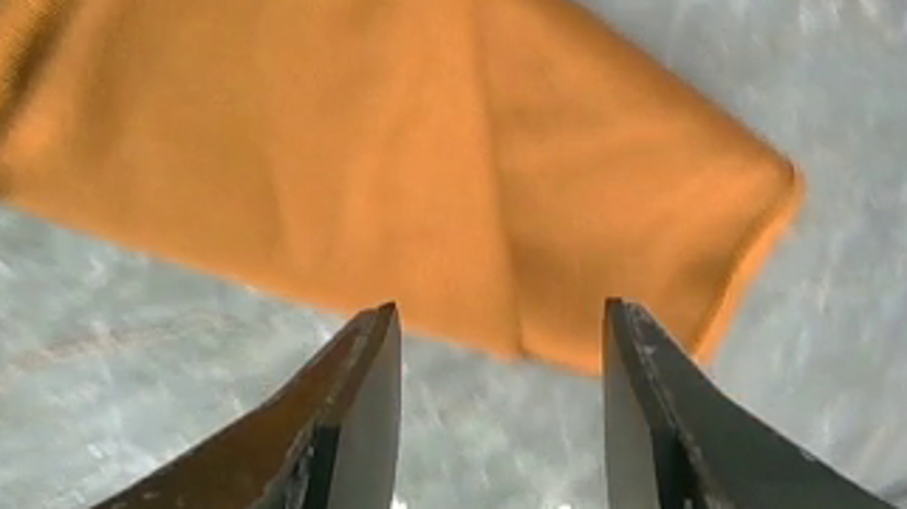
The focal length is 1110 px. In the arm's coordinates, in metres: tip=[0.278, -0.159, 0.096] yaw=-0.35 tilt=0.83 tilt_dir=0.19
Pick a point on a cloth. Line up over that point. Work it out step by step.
Cloth: pixel (185, 26)
Spot straight below the gripper: (211, 145)
Offset right in the image ≈ -0.002 m
Offset up in the image ≈ 0.024 m
Image right, in the arm's axes = (cos(yaw), sin(yaw)) = (cos(-0.35), sin(-0.35)) = (0.939, -0.343)
Image up, in the arm's axes = (-sin(yaw), cos(yaw)) = (0.343, 0.939)
Move = offset right × image right + offset up × image up = -0.002 × (0.939, -0.343) + 0.024 × (0.343, 0.939) = (0.006, 0.023) m
New position = tip + move = (0.278, -0.159) + (0.006, 0.023) = (0.284, -0.136) m
Length of the move = √(0.006² + 0.023²) = 0.024 m
Lined up before the move (within 0.02 m)? 0.024 ≥ 0.02, so no
